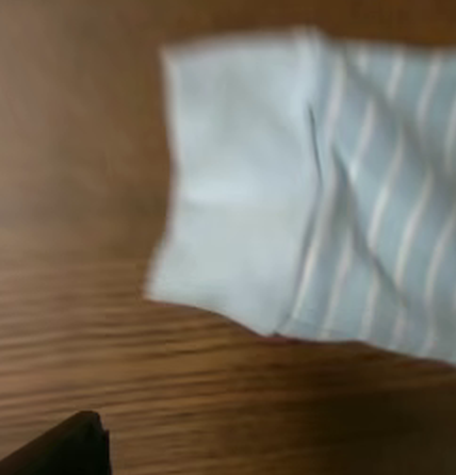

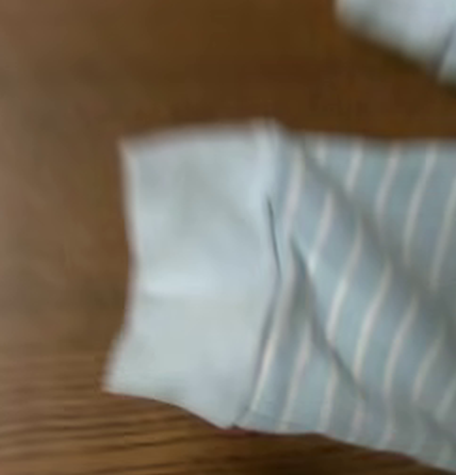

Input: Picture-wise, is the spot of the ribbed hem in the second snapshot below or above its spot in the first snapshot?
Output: below
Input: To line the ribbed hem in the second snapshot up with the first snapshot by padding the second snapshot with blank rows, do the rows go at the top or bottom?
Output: bottom
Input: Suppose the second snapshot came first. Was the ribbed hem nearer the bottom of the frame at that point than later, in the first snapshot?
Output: yes
